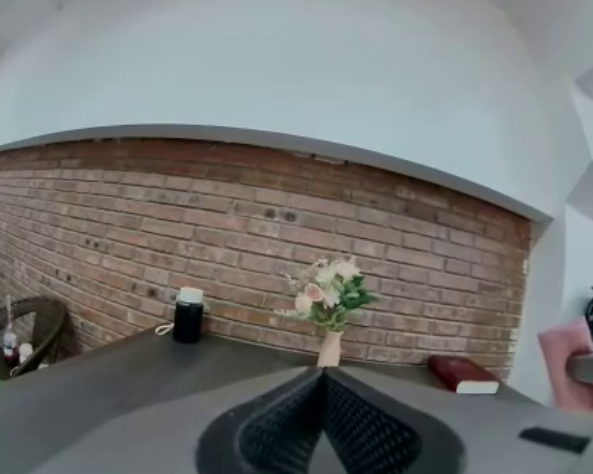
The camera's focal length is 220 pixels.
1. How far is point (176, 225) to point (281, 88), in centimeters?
59.8
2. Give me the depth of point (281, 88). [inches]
26.7
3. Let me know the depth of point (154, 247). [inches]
30.2
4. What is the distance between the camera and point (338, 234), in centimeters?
74.2
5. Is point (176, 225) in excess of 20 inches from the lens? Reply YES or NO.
YES
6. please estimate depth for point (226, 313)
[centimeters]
71.8
